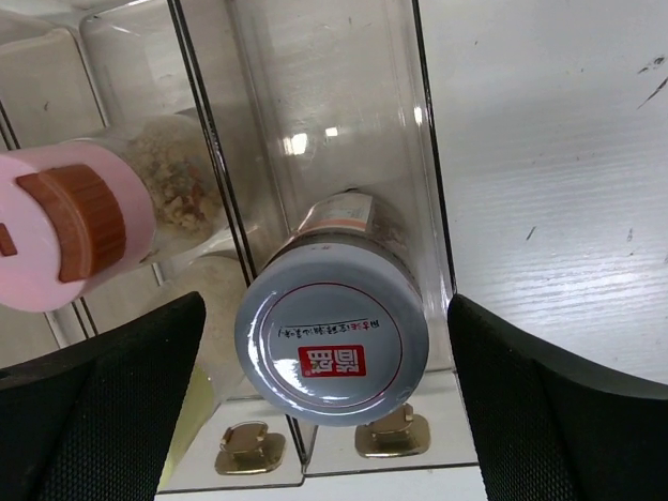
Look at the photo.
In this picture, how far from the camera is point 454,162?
The camera is 20.0 centimetres from point 454,162.
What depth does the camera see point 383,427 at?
That's 20.8 centimetres.
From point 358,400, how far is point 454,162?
Around 12.6 centimetres.
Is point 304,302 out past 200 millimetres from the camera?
No.
